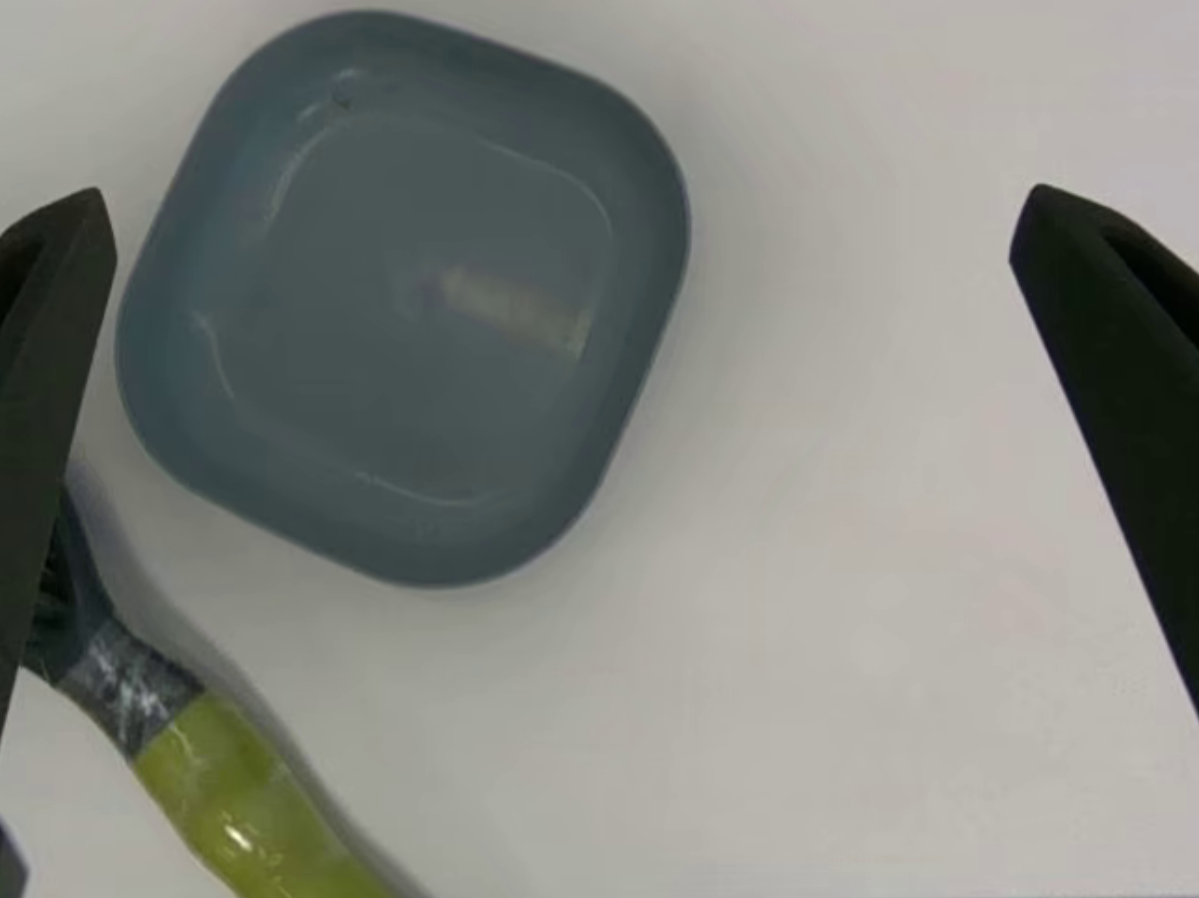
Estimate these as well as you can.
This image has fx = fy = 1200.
Edge to edge, the grey-blue plate spans 13.6 cm.
Looking through the camera, the grey-blue plate is about 32.3 cm away.
The lime-green handle appears at a camera distance of 28.0 cm.
